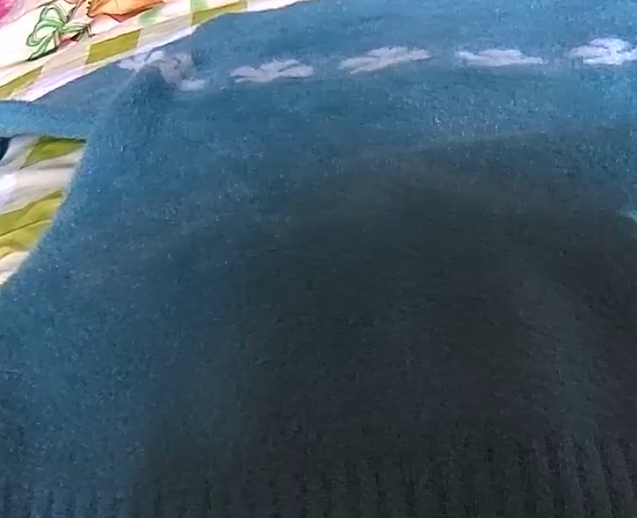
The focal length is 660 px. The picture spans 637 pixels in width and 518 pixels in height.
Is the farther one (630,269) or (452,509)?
(630,269)

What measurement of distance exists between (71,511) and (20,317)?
0.294ft

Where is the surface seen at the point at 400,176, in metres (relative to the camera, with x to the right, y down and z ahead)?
(0.033, -0.035, 0.270)

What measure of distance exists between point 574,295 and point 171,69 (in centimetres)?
31.3

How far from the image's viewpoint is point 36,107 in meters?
0.40

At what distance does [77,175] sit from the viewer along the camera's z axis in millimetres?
333

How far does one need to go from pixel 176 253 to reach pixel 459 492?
14.3cm

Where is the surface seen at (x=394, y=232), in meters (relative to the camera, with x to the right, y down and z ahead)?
(0.027, -0.010, 0.236)

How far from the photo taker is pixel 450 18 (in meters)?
0.45

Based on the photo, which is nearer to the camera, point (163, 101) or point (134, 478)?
point (134, 478)

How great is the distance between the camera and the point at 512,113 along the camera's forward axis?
321mm

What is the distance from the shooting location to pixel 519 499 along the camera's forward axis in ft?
0.51

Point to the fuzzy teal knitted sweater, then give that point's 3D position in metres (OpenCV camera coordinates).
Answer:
(431, 288), at (0.036, 0.009, 0.210)

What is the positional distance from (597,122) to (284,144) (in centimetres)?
15.7

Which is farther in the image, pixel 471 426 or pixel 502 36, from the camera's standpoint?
pixel 502 36

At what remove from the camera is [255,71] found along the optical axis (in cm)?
42.1

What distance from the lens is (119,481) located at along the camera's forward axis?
18.5 cm

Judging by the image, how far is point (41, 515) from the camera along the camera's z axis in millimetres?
181
